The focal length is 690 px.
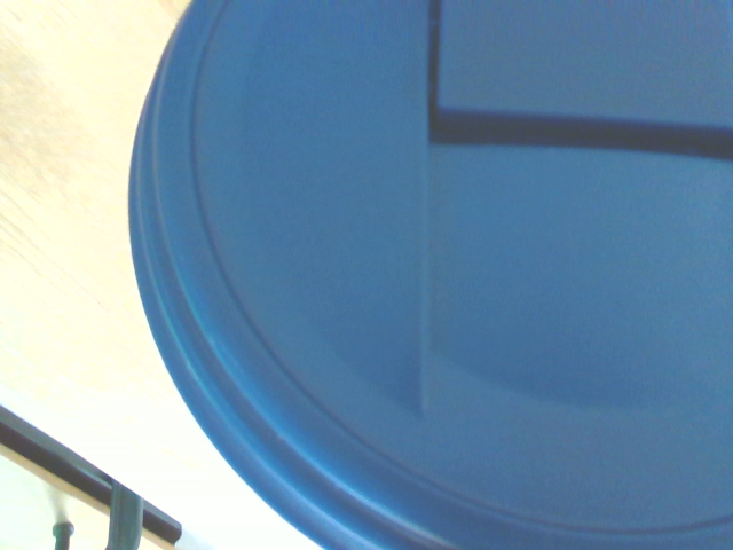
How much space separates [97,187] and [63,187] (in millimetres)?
15

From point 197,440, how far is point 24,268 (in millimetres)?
151

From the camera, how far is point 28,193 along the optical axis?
13.03 inches

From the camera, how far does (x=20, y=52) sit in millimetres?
301

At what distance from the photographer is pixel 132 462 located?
1.405ft

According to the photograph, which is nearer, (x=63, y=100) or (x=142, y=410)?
(x=63, y=100)

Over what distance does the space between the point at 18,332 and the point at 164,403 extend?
0.091 meters

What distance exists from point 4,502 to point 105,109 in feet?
1.285

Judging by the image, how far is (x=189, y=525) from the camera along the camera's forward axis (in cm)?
47.2

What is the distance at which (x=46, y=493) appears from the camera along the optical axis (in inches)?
22.25

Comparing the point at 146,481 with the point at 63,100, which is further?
the point at 146,481

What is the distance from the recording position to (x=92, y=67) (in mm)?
311

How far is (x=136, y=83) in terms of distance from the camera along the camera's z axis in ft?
1.046

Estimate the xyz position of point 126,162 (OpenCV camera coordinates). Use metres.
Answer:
(-0.115, -0.055, 0.336)

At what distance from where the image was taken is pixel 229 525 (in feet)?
1.584

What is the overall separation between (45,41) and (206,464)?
267 mm

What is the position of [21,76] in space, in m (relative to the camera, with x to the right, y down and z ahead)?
(-0.150, -0.088, 0.306)

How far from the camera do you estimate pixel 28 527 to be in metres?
0.583

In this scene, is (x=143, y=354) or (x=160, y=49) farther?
(x=143, y=354)

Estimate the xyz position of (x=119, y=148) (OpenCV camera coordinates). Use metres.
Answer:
(-0.117, -0.061, 0.332)

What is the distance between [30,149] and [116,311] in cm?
9.5
